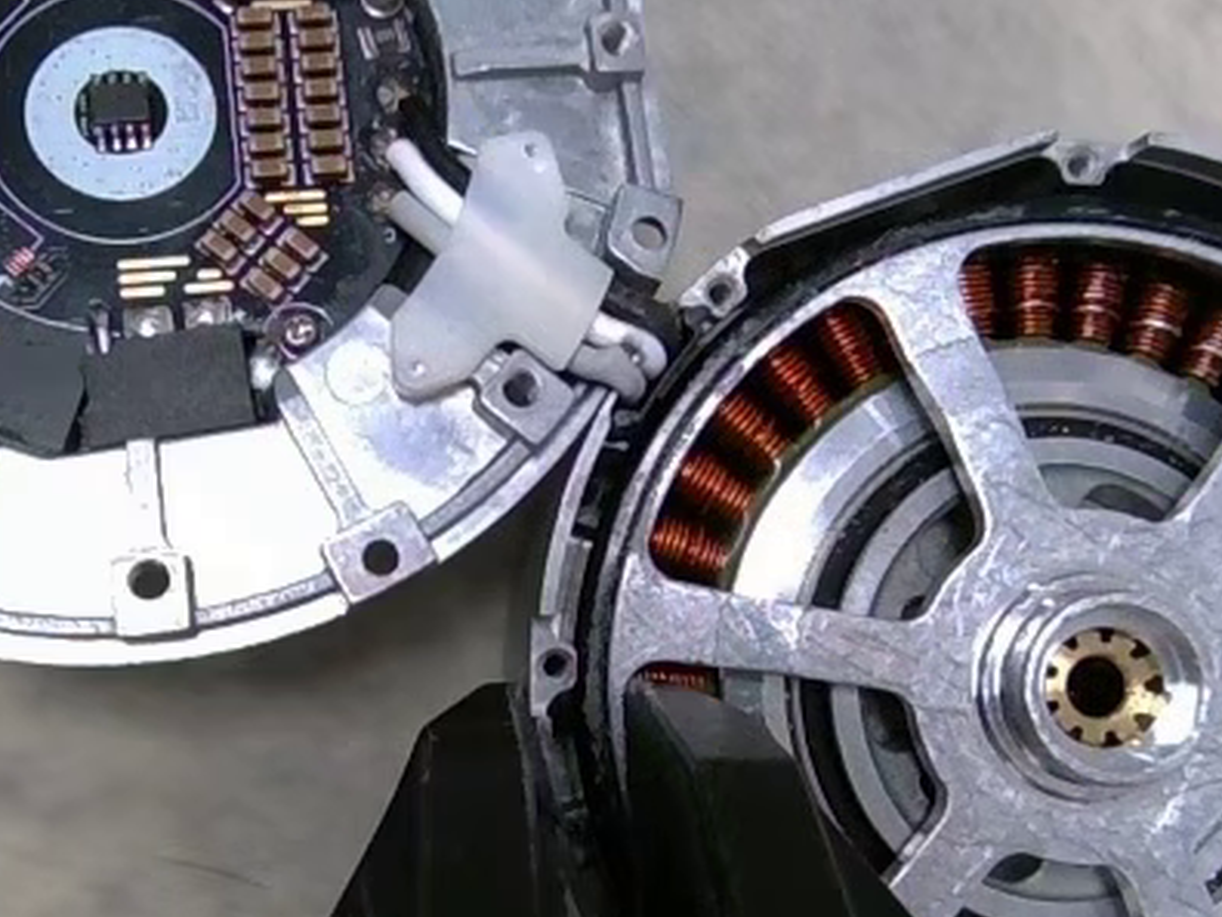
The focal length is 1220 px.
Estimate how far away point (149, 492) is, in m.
0.097
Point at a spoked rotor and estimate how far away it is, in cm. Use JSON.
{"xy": [1093, 683], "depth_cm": 10.0}
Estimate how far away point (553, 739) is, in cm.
10.2
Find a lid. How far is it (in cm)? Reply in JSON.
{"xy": [78, 226], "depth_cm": 10.3}
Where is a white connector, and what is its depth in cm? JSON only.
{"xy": [510, 270], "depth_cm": 9.8}
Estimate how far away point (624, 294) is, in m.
0.102
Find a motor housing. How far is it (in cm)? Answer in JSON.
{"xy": [1007, 683], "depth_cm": 9.8}
